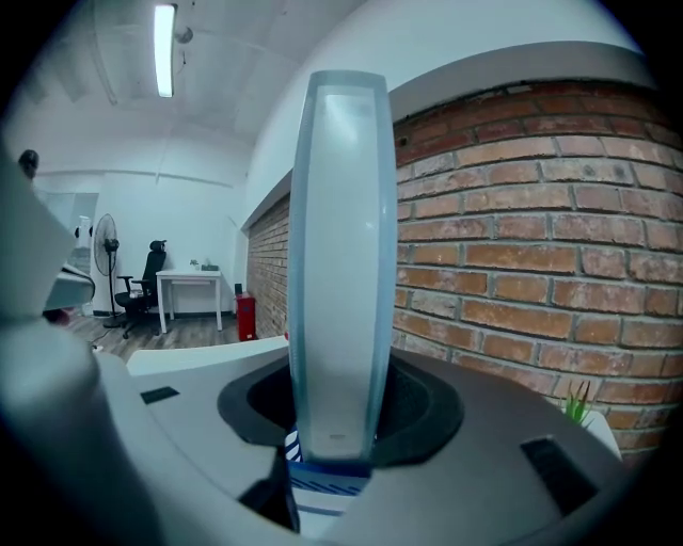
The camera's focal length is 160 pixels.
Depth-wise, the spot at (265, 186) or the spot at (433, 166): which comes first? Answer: The spot at (433, 166)
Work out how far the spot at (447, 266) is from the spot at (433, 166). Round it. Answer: 0.26 metres
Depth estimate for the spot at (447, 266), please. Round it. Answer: 0.33 metres
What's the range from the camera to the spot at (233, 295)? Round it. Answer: 2.32 metres
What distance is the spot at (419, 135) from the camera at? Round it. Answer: 0.36 metres
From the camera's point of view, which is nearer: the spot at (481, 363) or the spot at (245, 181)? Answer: The spot at (481, 363)
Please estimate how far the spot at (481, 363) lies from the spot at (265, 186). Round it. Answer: 1.47 metres
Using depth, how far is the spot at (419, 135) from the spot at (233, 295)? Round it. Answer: 2.92 metres
